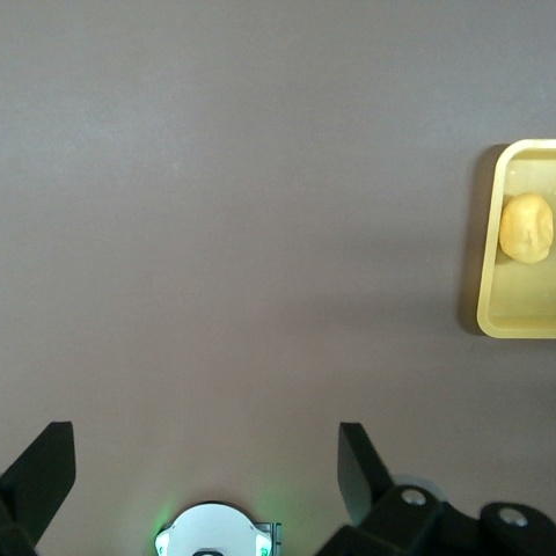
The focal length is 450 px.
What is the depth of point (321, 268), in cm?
62.7
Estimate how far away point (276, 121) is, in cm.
58.8
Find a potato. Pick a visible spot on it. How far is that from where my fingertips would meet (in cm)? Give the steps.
Where the fingertips would meet: at (207, 452), depth ≈ 16.4 cm
Potato: at (526, 225), depth ≈ 56.2 cm
Ahead = object depth − fingertip depth = 56.2 − 16.4 = 39.8 cm
Right of the fingertips ≈ 37.8 cm
Down from the fingertips ≈ -13.5 cm
Straight-line distance = √(ahead² + right² + down²) = √(39.8² + 37.8² + (-13.5)²) = 56.5 cm
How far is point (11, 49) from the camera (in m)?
0.586
